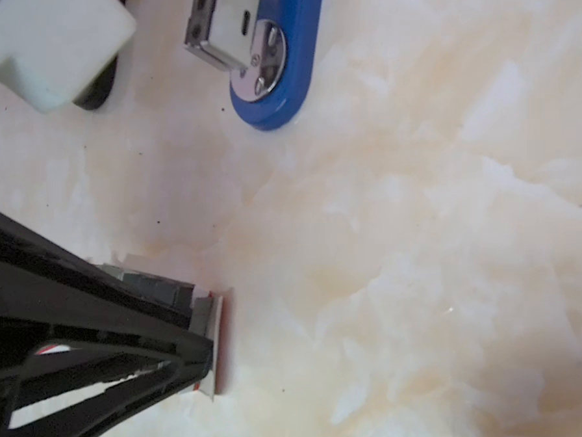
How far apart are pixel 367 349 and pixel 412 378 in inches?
0.70

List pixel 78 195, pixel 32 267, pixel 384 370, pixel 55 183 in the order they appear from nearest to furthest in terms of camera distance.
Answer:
pixel 384 370 → pixel 32 267 → pixel 78 195 → pixel 55 183

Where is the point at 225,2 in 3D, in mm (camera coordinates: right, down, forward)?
(-18, -65, 157)

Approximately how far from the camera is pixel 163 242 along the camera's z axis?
0.716ft

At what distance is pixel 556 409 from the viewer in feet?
0.307

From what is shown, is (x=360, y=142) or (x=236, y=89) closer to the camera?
(x=360, y=142)

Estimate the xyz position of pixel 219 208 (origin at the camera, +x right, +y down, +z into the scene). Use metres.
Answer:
(-0.026, -0.003, 0.194)

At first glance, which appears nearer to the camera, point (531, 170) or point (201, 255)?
point (531, 170)

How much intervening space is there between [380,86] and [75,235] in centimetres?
19.9

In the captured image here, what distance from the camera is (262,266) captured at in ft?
0.565

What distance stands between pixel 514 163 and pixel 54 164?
27.5 cm

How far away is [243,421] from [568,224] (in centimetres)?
13.2

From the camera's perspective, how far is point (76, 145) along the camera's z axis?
0.288 metres

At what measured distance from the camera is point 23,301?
12.5cm

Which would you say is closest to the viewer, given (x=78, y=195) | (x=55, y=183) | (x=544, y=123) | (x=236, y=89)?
(x=544, y=123)

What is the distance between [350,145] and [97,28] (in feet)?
0.241

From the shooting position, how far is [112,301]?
6.50 inches

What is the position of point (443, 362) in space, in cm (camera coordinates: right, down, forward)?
(4.4, 3.9, 11.6)

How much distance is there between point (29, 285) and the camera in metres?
0.133

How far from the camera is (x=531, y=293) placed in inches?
4.03

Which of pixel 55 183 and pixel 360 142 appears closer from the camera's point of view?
pixel 360 142

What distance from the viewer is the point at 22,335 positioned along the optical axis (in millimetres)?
126
